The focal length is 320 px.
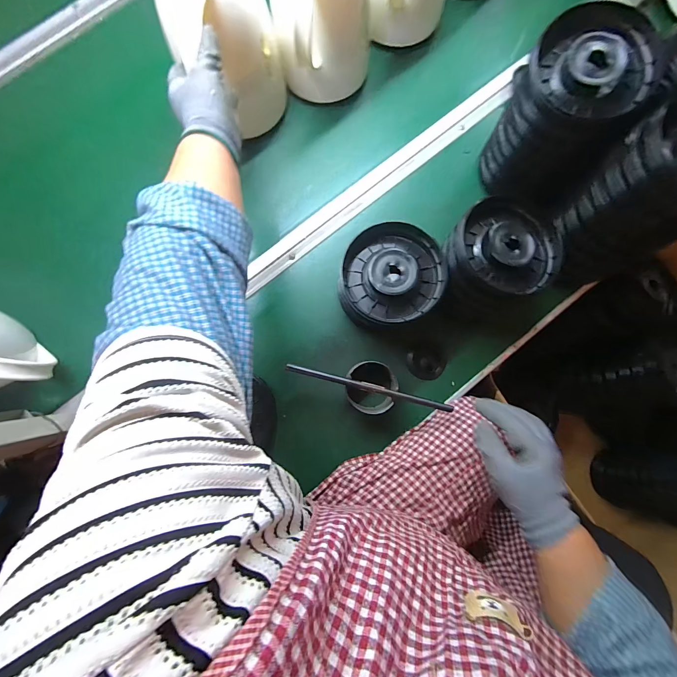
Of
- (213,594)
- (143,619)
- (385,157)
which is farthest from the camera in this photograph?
(385,157)

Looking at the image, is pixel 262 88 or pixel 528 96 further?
pixel 262 88

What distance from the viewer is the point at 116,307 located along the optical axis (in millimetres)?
245

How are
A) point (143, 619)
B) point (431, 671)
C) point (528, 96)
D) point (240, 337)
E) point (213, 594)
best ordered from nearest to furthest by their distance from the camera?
1. point (143, 619)
2. point (213, 594)
3. point (431, 671)
4. point (240, 337)
5. point (528, 96)

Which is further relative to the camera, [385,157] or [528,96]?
[385,157]

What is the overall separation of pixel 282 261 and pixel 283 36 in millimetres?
306

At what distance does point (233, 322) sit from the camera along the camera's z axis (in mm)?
289

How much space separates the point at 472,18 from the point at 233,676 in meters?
0.882

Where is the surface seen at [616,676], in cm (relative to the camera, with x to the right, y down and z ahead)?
(23.9, 29.2, 26.8)

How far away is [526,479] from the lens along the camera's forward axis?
325mm

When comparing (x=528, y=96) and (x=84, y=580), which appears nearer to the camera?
(x=84, y=580)

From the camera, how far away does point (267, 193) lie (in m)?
0.539

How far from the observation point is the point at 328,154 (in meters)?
0.559

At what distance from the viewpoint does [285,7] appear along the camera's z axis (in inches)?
17.72

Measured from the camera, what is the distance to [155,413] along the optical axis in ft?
0.626

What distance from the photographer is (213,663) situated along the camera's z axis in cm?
12.4

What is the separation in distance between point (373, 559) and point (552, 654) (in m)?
0.152

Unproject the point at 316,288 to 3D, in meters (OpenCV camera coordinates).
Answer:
(-0.035, -0.081, 0.525)

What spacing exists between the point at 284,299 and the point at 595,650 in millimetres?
515

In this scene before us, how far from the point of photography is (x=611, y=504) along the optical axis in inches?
33.42

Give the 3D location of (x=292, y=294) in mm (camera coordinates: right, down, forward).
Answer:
(-72, -70, 517)

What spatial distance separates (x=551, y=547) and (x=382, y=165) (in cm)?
57.0

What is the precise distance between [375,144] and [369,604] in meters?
0.618
